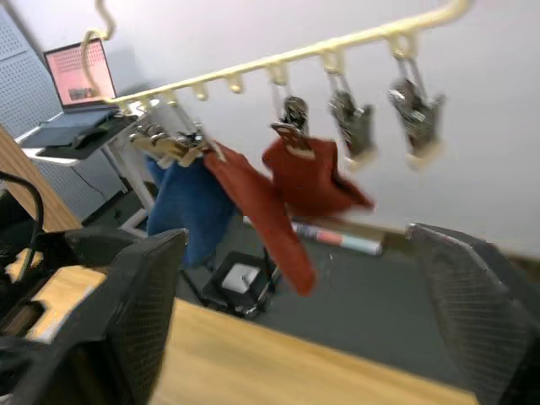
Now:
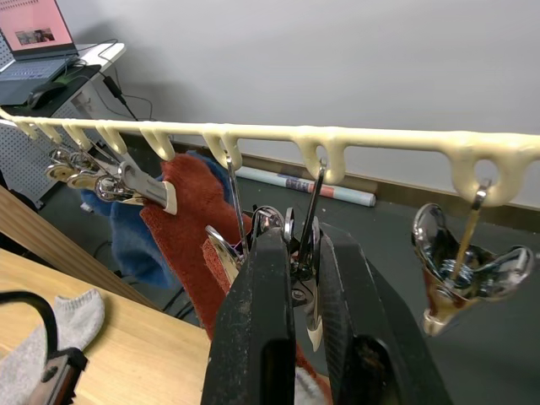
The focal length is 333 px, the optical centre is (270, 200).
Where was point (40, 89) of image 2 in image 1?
[84, 133]
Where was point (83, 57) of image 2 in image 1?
[122, 110]
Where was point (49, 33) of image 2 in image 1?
[97, 90]
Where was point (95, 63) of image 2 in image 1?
[133, 114]
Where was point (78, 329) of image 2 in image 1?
hidden
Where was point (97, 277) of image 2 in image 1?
hidden
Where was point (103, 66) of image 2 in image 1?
[139, 116]
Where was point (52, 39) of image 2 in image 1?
[99, 95]
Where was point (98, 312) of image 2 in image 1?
hidden
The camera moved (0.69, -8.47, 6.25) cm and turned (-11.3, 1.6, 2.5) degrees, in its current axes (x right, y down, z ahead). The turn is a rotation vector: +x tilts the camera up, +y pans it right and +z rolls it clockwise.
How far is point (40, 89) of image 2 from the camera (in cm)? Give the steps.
Same point in image 1: (84, 133)
Lens distortion: small
Without the rotation = (84, 133) rotated by (11.3, -1.6, -2.5) degrees = (55, 68)
Parallax in y = 68 − 89 = -21 px
Pixels from centre = 68 − 200 = -132 px
Depth = (focal length × move down − pixels from centre × move ahead) / parallax = (333 × (-8.47) − (-132) × 6.25) / (-21) = (-2820.51 − (-825)) / (-21) = -1995.51 / (-21) = 95.0 cm
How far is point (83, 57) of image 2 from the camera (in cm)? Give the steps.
Same point in image 1: (122, 110)
Lens distortion: small
Without the rotation = (122, 110) rotated by (11.3, -1.6, -2.5) degrees = (93, 40)
Parallax in y = 40 − 57 = -17 px
Pixels from centre = 40 − 200 = -160 px
Depth = (focal length × move down − pixels from centre × move ahead) / parallax = (333 × (-8.47) − (-160) × 6.25) / (-17) = (-2820.51 − (-1000)) / (-17) = -1820.51 / (-17) = 107.1 cm
